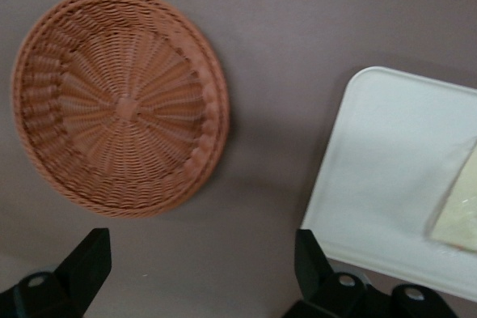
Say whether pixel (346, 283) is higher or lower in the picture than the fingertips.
lower
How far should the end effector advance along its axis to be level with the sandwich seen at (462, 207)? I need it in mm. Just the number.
229
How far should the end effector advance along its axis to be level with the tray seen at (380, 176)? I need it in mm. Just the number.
244
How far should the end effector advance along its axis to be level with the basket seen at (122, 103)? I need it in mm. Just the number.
285
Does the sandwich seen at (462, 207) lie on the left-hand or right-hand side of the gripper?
right
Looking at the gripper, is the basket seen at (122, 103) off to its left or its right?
left
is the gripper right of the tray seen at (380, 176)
no
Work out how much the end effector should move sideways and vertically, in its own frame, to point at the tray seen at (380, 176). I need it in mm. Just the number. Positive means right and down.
[214, 48]
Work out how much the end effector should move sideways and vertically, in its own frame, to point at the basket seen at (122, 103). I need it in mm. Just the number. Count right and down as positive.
[-134, -46]
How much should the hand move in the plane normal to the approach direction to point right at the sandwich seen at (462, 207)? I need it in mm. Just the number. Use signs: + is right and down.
[318, 85]
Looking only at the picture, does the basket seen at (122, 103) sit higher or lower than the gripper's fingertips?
higher
